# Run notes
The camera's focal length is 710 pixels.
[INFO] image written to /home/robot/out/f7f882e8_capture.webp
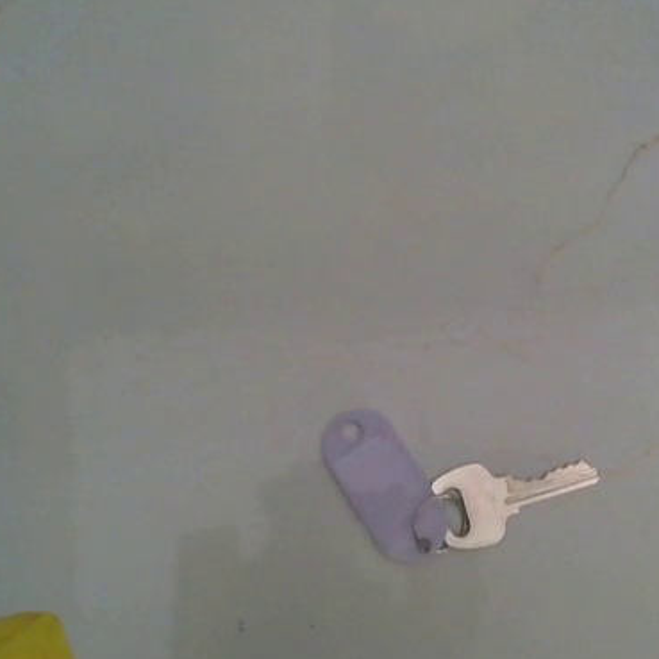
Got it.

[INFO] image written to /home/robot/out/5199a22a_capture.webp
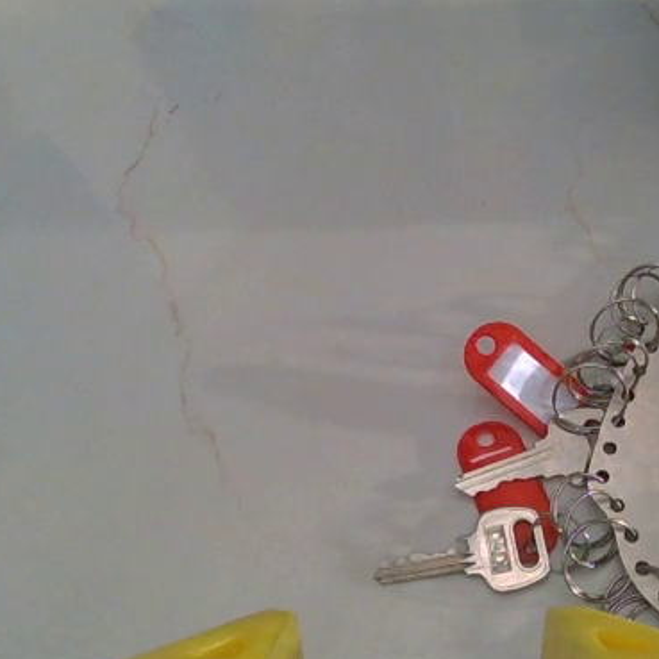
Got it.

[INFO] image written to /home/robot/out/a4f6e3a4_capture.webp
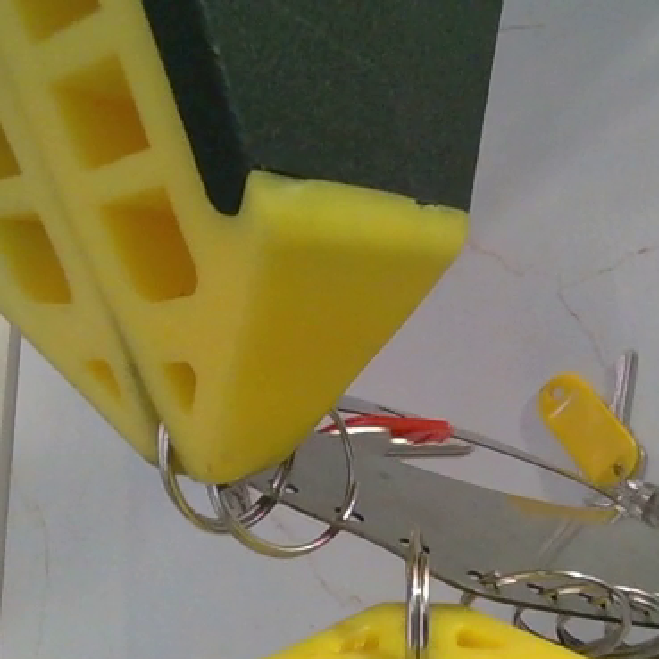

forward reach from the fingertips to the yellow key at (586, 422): 6.1 in
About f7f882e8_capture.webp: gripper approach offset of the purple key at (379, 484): 4.2 in
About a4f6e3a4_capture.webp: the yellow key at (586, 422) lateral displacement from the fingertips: right 2.5 in
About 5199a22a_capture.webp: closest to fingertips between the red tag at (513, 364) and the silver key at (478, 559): the silver key
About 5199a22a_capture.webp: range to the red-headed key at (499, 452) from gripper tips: 5.5 in
